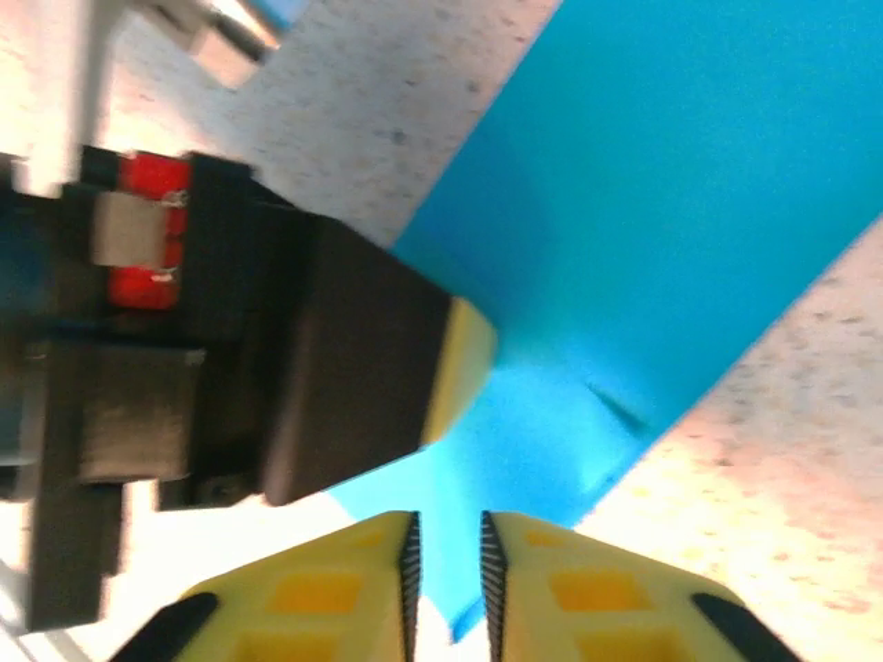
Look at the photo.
The arm's lateral step to align the jaws with the thin bright blue paper sheet at (x=672, y=164) is 57 mm to the right.
The TCP, moving up or down in the tool frame to center on the thin bright blue paper sheet at (x=672, y=164), needs to go 51 mm up.
The distance between the lens and the thin bright blue paper sheet at (x=672, y=164) is 137 mm.
